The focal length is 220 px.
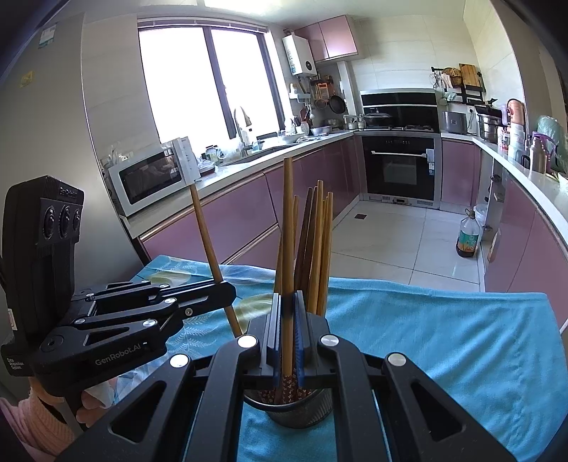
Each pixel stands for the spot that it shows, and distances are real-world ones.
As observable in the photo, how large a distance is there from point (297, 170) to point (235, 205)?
1.825ft

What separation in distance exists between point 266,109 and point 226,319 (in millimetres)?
2262

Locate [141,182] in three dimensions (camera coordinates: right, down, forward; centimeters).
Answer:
(-64.5, -28.5, 79.3)

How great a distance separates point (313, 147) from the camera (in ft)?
4.698

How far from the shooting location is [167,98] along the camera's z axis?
1119 mm

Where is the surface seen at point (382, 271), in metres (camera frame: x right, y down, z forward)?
(0.653, 0.169, 1.358)

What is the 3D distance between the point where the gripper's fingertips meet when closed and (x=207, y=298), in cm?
5.3

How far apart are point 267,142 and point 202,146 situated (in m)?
0.587

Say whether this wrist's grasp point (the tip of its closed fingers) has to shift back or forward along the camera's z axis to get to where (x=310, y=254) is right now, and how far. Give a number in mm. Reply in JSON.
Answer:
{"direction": "forward", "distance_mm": 41}

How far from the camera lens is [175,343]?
0.983ft

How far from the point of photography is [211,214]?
0.920 m

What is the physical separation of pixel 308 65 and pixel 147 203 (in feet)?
7.459

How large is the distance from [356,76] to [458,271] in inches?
94.32

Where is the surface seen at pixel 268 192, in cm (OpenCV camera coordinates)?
(-9.1, -29.6, 117.8)

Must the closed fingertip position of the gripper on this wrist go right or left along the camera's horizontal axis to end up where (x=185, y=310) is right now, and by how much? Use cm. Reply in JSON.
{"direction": "left", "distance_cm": 6.3}

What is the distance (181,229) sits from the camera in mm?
814

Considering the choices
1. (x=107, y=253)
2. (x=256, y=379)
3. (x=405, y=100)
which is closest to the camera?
(x=256, y=379)

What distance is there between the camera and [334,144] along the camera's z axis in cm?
169.9

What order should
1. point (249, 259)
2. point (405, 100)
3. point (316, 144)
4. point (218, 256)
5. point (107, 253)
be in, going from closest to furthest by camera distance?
point (107, 253)
point (218, 256)
point (249, 259)
point (316, 144)
point (405, 100)

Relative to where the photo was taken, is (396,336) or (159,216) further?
(159,216)

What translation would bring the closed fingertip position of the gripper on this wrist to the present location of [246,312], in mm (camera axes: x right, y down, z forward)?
(-62, 70, 204)

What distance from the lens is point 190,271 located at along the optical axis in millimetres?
464

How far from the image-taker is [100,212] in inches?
18.78

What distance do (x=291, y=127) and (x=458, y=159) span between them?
1708 millimetres

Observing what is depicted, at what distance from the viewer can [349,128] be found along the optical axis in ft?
7.199

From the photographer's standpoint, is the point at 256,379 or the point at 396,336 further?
the point at 396,336

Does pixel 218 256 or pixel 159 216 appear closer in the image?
pixel 159 216
